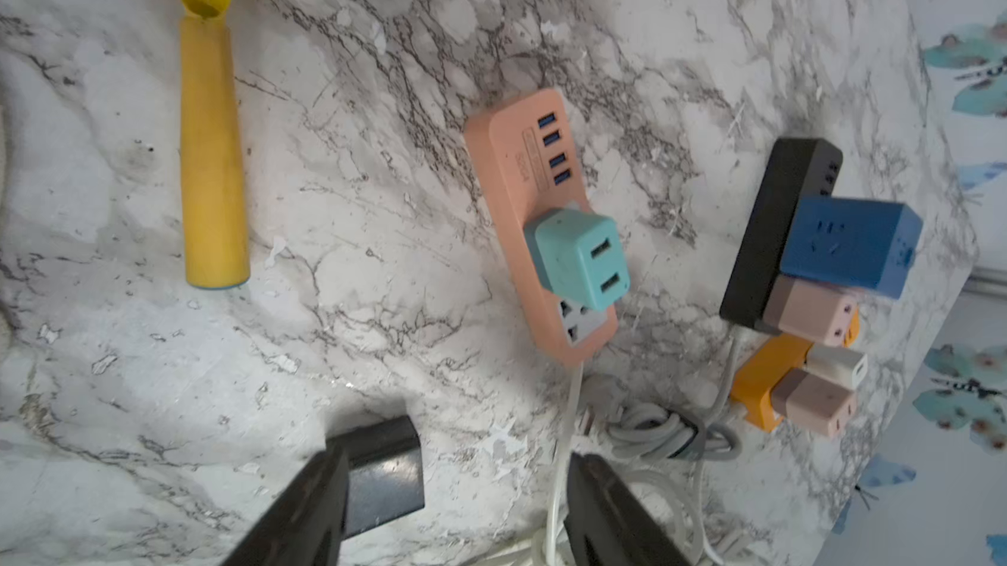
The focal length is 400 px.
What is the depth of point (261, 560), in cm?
6.3
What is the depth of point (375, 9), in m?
0.202
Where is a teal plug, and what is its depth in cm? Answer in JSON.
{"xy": [575, 241], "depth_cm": 18.8}
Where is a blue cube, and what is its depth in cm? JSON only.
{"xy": [852, 239], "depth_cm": 28.8}
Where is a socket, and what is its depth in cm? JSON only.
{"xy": [804, 162], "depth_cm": 32.9}
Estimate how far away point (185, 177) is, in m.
0.163
